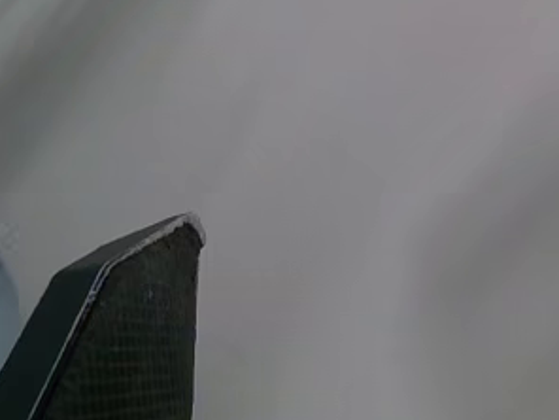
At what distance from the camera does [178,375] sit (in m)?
0.09

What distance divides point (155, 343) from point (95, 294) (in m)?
0.01

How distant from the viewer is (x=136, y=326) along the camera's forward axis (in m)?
0.08

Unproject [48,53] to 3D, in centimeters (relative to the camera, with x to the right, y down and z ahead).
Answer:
(-10.2, -7.0, 34.1)

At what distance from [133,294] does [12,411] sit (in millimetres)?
20

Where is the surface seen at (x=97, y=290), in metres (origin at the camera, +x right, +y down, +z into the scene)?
(-0.018, 0.008, 0.076)

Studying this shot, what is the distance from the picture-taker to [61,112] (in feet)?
1.03

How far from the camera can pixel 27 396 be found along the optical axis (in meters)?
0.07

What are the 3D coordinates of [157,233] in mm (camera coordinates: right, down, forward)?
(-14, 3, 92)

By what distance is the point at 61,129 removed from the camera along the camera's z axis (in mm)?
310

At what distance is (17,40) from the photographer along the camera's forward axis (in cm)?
35.9

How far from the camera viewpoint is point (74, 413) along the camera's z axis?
0.227 feet

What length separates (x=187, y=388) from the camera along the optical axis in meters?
0.09

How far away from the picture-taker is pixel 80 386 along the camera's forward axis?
70 mm

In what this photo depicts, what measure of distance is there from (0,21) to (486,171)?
0.27m
